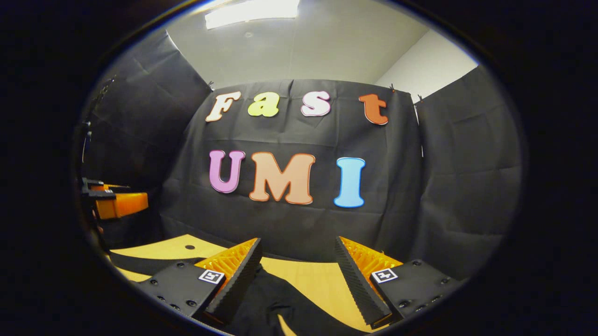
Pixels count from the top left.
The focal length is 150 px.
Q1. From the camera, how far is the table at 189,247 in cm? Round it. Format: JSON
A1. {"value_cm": 62}

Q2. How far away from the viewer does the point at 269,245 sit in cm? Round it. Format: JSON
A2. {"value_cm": 82}

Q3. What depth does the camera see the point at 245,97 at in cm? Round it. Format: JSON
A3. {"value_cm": 102}

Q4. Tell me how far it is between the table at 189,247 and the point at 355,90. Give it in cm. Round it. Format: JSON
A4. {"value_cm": 161}

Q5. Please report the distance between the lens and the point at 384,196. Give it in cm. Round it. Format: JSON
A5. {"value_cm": 75}

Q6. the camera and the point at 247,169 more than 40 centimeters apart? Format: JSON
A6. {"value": true}

